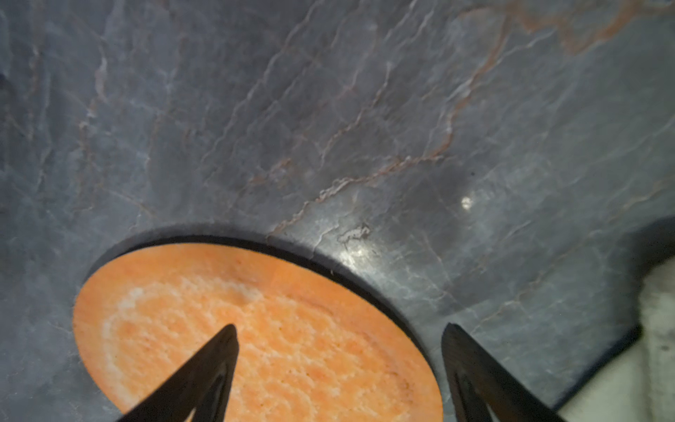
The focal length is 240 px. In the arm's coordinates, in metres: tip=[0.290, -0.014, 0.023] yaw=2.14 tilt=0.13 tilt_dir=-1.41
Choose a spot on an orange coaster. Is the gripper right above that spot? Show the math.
Orange coaster: pixel (174, 328)
Going straight down, the gripper lands at: (341, 324)
Offset right in the picture ≈ -0.083 m
Offset up in the picture ≈ -0.015 m
Picture right, in the arm's axes = (cos(yaw), sin(yaw)) = (cos(2.14), sin(2.14)) = (-0.539, 0.842)
Picture up, in the arm's axes = (-sin(yaw), cos(yaw)) = (-0.842, -0.539)
Move = offset right × picture right + offset up × picture up = -0.083 × (-0.539, 0.842) + (-0.015) × (-0.842, -0.539) = (0.057, -0.062) m
Goal = tip + move = (0.290, -0.014) + (0.057, -0.062) = (0.347, -0.076) m
Distance to move = √(0.057² + (-0.062)²) = 0.084 m
Lined up (within 0.02 m)? 0.084 ≥ 0.02, so no
